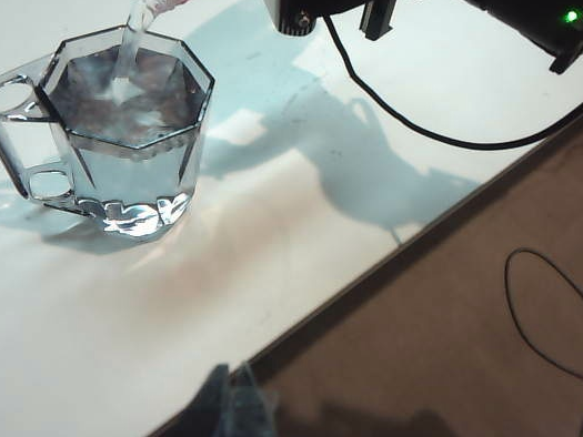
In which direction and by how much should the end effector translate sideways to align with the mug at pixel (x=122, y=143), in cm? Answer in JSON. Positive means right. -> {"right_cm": -6.4}
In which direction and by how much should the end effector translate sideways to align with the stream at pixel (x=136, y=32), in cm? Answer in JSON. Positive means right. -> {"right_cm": -6.7}
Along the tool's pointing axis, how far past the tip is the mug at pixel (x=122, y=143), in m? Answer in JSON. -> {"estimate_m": 0.144}
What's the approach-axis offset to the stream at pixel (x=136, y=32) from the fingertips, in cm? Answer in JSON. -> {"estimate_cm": 20.0}
